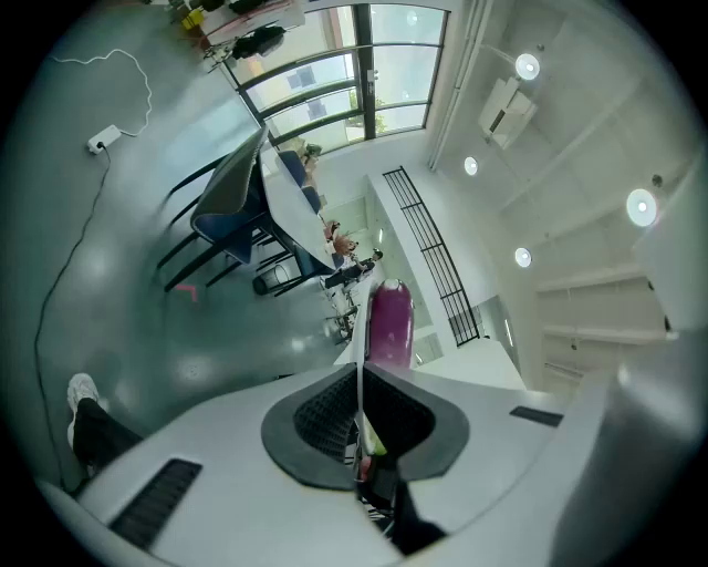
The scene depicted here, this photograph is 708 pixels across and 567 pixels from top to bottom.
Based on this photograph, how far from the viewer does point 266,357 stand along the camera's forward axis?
128.7cm

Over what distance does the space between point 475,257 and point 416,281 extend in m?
2.238

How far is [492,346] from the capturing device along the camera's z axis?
3.516 meters

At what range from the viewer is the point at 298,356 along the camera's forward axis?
1.818 meters

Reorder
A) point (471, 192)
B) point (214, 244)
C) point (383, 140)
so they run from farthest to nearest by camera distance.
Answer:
point (471, 192) > point (383, 140) > point (214, 244)

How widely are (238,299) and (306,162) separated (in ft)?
12.891

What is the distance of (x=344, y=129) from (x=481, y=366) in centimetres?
690.5

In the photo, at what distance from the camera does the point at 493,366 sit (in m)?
2.817

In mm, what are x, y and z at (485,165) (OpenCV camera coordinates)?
(3975, -3622, 3792)

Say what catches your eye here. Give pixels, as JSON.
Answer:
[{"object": "eggplant", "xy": [391, 322]}]

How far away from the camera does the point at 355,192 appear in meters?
5.961

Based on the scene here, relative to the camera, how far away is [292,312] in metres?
2.115

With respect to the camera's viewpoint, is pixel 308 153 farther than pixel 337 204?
No

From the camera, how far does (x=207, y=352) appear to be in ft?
2.472

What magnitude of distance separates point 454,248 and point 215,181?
18.833ft

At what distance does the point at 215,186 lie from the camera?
43.6 centimetres

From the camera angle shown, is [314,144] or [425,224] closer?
[314,144]

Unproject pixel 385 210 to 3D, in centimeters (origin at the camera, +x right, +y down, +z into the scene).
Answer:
(93.4, -230.7, 511.9)
